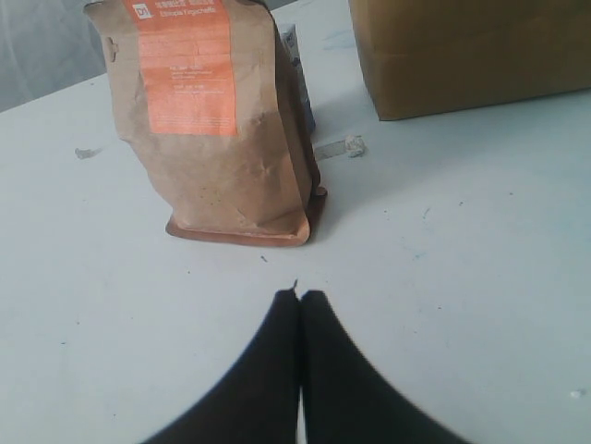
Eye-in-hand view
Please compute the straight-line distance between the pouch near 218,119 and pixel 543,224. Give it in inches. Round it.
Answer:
roughly 9 in
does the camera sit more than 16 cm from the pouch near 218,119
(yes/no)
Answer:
yes
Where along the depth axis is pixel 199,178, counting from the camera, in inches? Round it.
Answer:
roughly 11 in
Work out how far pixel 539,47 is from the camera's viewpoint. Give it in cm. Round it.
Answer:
roughly 33 cm
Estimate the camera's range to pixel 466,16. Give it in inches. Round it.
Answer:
roughly 12 in
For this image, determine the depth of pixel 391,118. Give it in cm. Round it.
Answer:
roughly 42 cm
